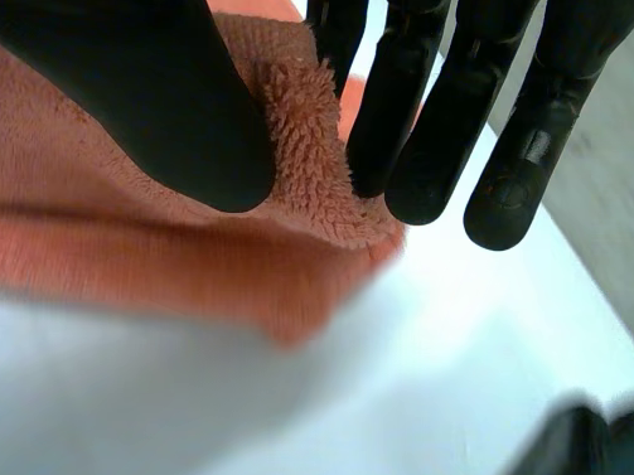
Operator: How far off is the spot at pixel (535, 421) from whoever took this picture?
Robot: ~0.319 metres
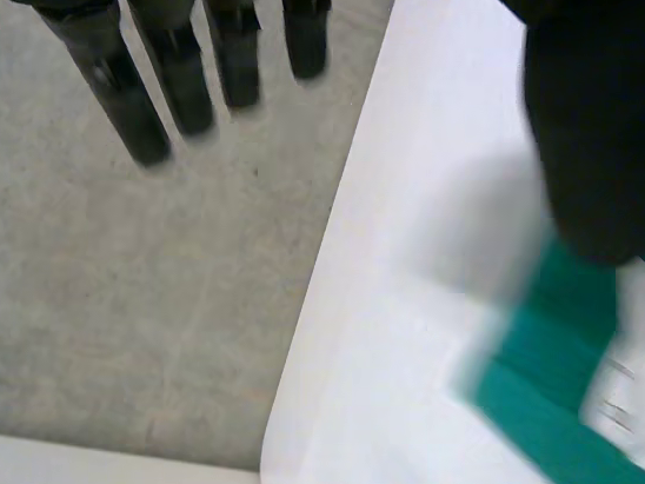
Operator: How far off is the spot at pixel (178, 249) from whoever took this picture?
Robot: ~0.529 metres
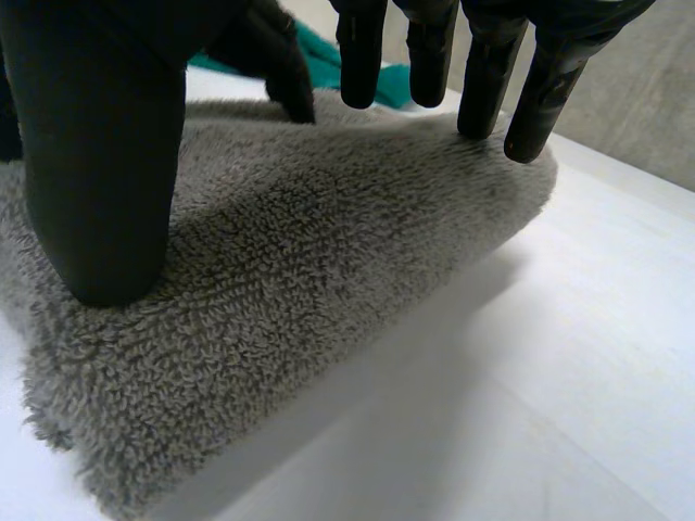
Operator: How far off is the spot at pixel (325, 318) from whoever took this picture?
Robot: ~0.118 metres
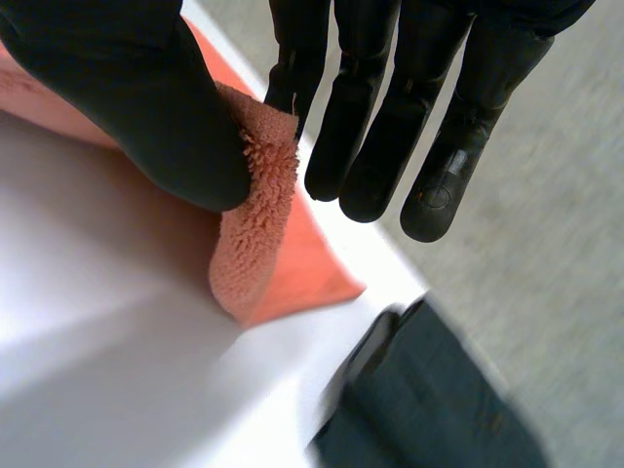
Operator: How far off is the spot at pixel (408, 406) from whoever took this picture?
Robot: ~0.239 metres
